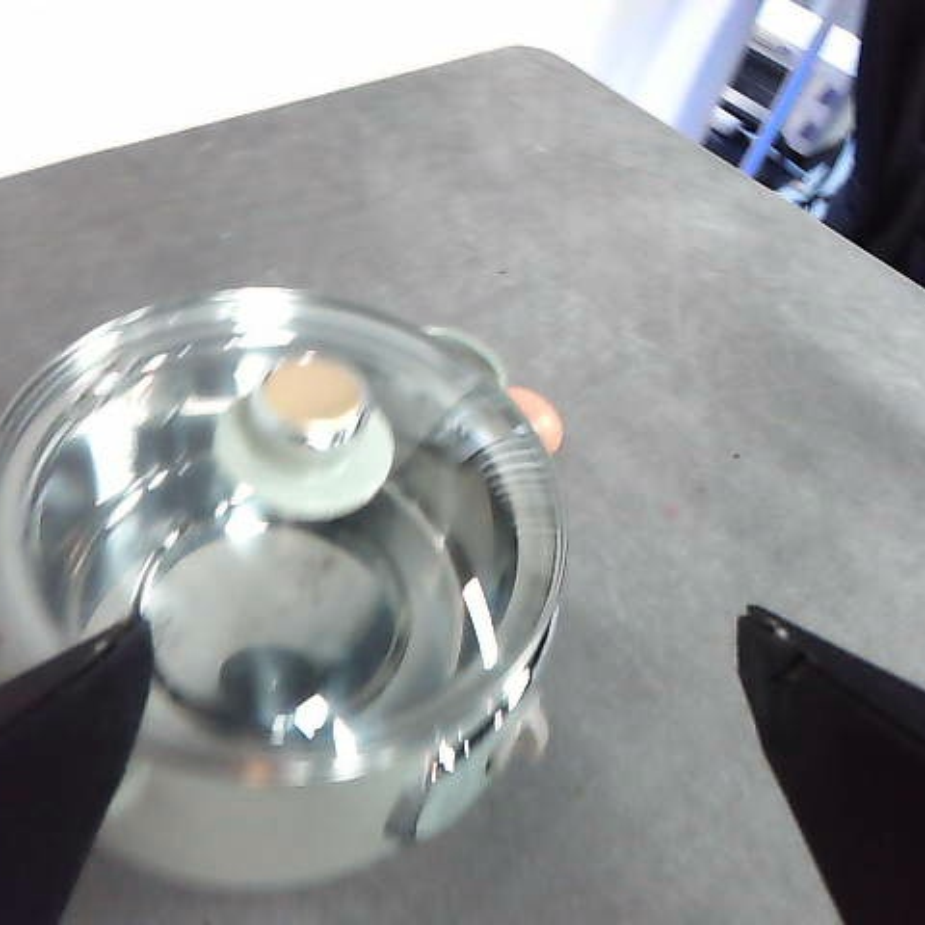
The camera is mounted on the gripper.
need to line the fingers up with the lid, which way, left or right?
left
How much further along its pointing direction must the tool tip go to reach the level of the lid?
0.192m
